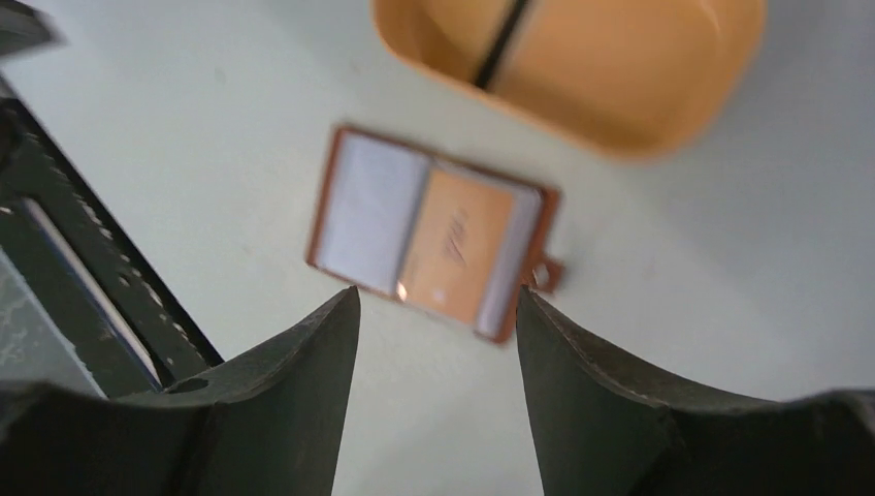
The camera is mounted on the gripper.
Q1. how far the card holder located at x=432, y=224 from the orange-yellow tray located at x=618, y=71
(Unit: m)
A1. Approximately 0.136m.

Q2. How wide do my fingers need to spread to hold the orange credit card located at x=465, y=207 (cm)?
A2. Looks like 5.5cm.

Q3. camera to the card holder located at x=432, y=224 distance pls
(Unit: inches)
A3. Looks like 10.9in.

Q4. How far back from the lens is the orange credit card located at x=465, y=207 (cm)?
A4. It's roughly 26.9cm from the lens.

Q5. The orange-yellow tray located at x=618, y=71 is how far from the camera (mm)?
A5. Roughly 244mm.

